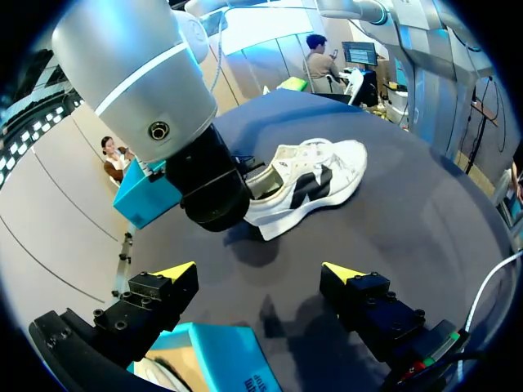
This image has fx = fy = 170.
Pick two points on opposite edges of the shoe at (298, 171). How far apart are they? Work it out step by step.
Physical size ≈ 12.7 cm
Edge pixels: (285, 145), (316, 207)
Size in the image = √((316 - 285)² + (207 - 145)²) = 69 px
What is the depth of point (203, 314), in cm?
25.9
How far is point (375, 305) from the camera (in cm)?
5.0
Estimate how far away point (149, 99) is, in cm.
8.3
